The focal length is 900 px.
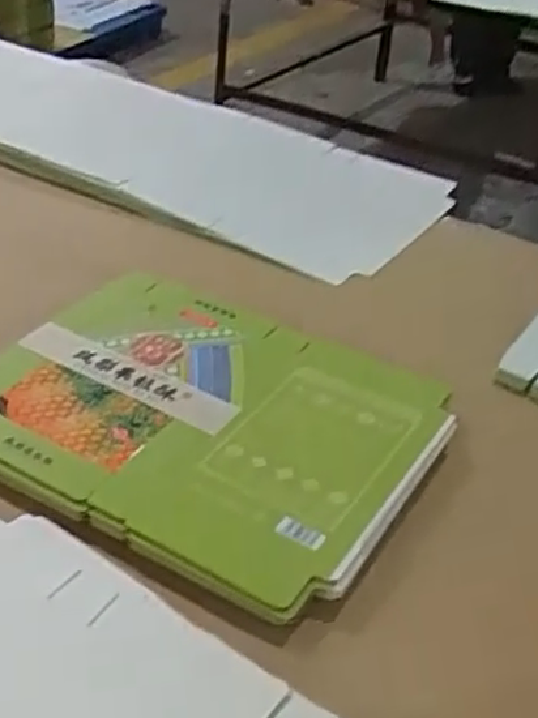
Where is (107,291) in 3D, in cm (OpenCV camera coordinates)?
(-22.2, -9.0, 122.6)

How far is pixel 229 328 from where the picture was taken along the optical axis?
3.724 ft

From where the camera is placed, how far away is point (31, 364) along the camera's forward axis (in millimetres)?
1038

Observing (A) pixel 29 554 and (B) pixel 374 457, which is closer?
(A) pixel 29 554

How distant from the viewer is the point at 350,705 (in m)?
0.748

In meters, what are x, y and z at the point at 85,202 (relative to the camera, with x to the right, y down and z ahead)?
(-0.308, -0.258, 1.504)

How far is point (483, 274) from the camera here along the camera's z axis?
4.851ft

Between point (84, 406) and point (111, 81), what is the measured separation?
111.5 cm

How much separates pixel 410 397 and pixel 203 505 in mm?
287

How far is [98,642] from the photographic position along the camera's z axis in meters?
0.742

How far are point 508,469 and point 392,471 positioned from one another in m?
0.157

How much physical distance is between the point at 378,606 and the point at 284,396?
0.284m

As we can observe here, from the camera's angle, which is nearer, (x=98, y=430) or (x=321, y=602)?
(x=321, y=602)

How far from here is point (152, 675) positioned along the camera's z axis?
711mm

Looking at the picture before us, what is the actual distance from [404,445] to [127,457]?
0.297 meters

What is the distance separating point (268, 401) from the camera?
39.97 inches

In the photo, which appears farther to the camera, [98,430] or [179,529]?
[98,430]

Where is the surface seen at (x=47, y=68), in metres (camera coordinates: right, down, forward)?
(-0.486, -0.629, 1.984)

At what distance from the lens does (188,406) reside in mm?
1010

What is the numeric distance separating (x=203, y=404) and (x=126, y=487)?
16.4 centimetres

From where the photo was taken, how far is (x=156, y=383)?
1.030m
